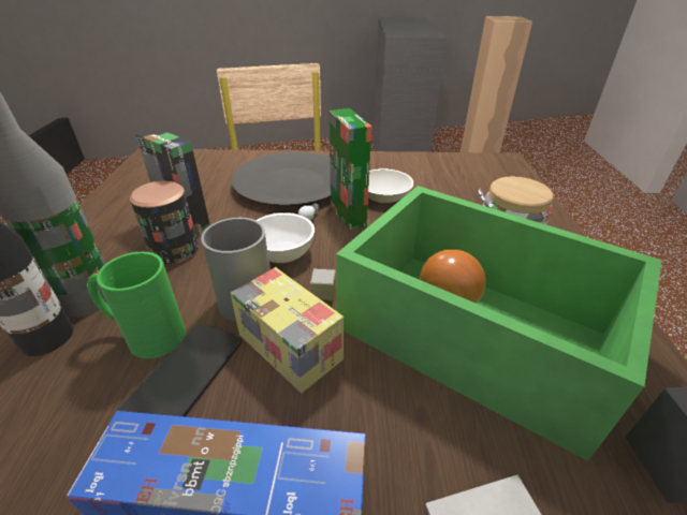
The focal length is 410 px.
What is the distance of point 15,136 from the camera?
0.426m

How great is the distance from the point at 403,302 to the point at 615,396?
0.201 m

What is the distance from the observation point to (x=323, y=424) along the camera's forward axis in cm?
42.4

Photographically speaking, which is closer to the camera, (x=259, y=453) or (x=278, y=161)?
(x=259, y=453)

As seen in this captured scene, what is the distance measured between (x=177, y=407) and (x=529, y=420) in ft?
1.192

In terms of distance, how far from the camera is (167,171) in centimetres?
62.8

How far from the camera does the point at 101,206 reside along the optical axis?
0.772 m

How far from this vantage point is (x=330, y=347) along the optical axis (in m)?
0.453

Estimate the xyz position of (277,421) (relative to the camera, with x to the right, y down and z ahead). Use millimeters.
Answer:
(-69, 171, 427)

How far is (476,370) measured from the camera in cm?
42.2

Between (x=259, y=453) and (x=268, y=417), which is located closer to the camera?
(x=259, y=453)

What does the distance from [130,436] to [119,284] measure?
0.662ft

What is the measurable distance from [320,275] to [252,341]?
131 mm

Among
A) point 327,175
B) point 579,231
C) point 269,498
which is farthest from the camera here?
point 327,175

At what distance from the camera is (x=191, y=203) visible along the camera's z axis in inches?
25.84

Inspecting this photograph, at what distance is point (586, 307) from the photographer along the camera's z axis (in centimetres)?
51.7

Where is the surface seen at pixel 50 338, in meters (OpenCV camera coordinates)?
(-0.351, 0.097, 0.490)
